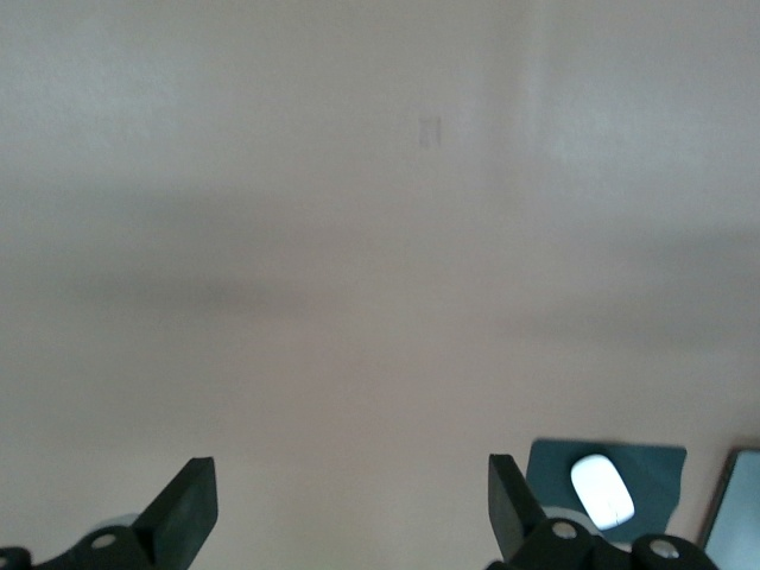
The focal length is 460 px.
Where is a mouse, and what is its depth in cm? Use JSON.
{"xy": [597, 481], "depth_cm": 57.9}
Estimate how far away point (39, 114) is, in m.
0.467
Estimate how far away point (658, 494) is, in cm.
60.5
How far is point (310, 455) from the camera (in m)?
0.586
